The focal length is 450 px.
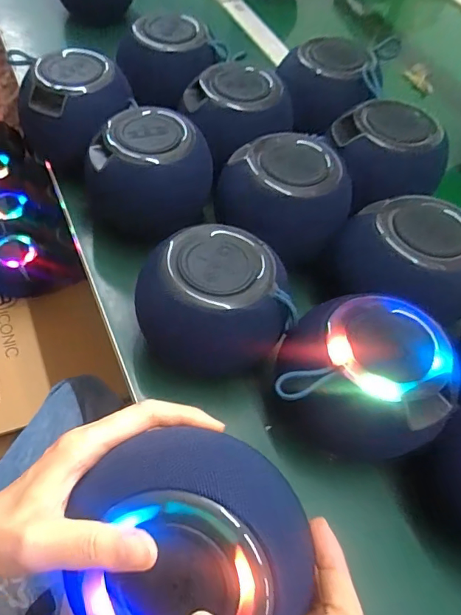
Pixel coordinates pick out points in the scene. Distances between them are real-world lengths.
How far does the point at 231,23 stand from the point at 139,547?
970mm

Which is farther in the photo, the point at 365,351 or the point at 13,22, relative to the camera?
the point at 13,22

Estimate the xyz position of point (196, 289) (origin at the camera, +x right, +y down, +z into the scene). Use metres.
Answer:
(-0.031, -0.008, 0.356)

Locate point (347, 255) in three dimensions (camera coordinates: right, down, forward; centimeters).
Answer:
(10.4, -4.0, 47.1)

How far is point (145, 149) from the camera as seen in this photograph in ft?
1.505

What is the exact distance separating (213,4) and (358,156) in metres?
0.593

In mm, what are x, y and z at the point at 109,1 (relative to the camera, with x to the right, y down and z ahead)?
(-222, -502, 845)

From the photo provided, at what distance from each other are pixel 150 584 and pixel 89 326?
2.400ft

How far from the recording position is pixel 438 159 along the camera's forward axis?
542 millimetres

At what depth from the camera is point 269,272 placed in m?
0.380

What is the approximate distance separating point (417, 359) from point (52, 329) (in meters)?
0.719

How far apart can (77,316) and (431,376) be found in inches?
28.01

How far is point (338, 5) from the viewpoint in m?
1.307

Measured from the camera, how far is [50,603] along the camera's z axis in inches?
17.23

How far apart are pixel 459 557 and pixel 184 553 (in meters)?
0.280

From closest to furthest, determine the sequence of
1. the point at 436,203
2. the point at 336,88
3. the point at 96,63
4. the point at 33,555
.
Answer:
the point at 33,555
the point at 436,203
the point at 96,63
the point at 336,88

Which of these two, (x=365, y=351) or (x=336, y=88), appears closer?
(x=365, y=351)

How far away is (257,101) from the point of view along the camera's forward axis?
1.785ft

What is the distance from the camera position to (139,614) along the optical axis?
0.184 metres

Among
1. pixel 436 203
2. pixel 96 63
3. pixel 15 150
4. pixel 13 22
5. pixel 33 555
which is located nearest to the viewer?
pixel 33 555

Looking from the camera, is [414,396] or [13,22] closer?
[414,396]

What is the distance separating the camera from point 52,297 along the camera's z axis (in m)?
0.929

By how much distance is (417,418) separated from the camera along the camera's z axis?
0.337 meters
